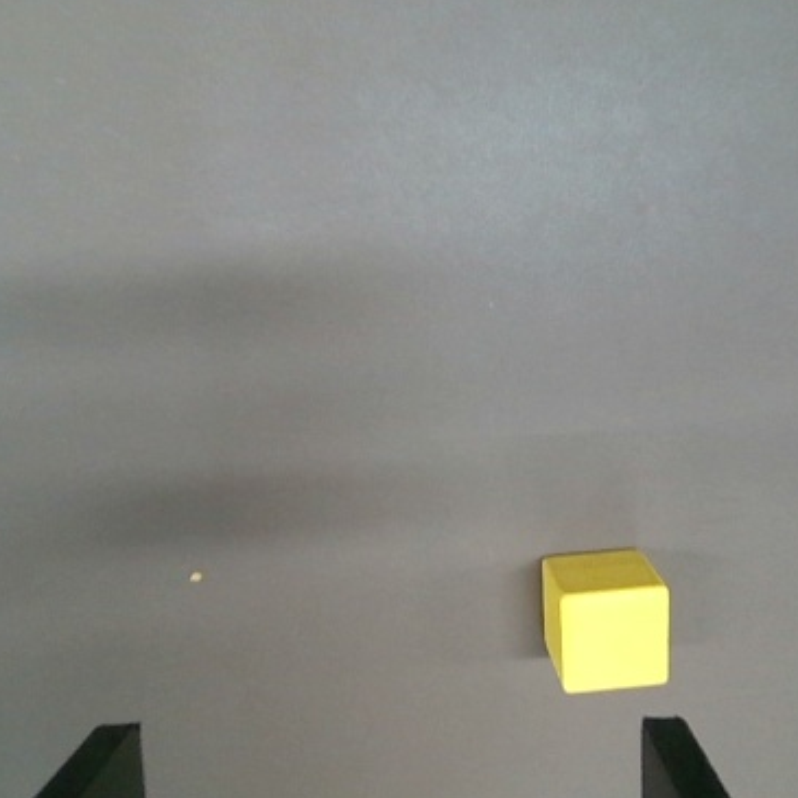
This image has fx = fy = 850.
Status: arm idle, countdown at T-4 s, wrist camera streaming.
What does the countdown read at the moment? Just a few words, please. T-4 s
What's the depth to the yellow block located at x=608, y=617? approximately 38.0 centimetres
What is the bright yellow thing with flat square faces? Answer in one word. Cube
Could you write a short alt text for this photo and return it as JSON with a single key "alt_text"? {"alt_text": "A yellow cube on a plain grey surface, with two dark gripper fingertips at the bottom edge."}
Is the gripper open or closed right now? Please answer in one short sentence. The gripper is open.
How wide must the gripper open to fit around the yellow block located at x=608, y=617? approximately 6.0 centimetres
